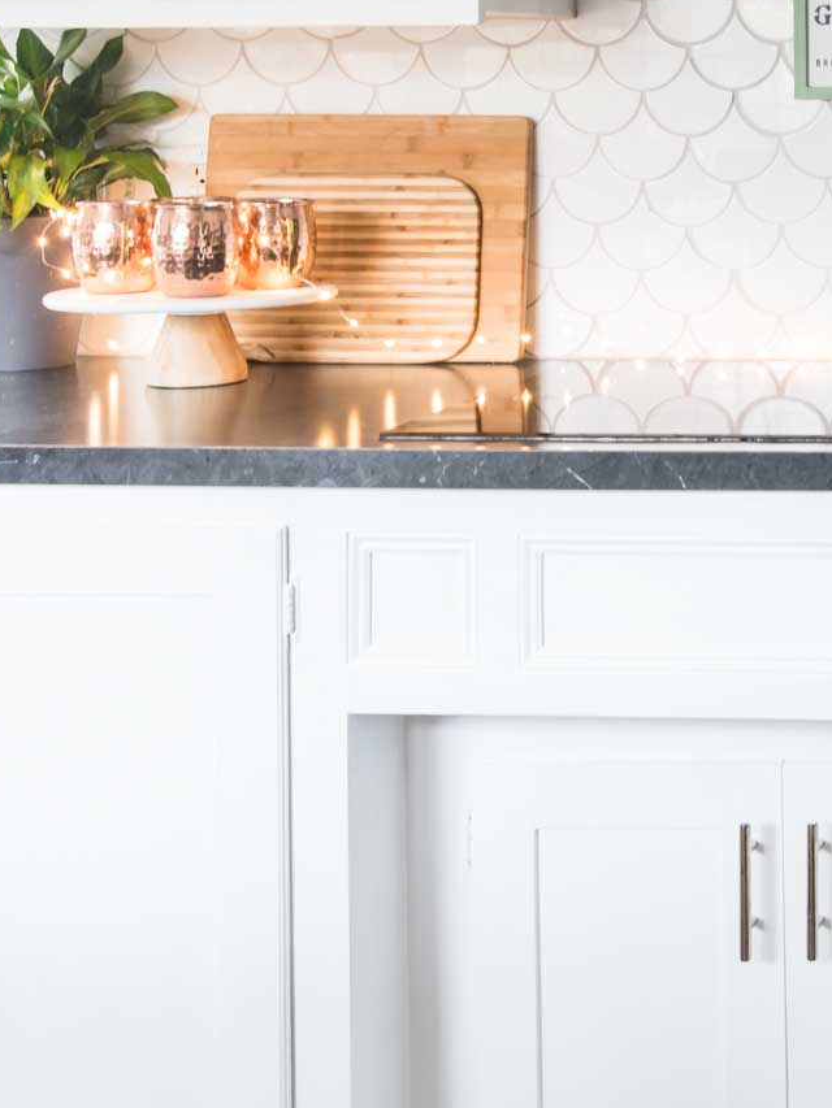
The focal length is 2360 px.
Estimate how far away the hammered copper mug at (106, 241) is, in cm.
277.0
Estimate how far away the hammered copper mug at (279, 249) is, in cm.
284.4
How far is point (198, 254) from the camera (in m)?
2.752
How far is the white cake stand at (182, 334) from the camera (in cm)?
286.5
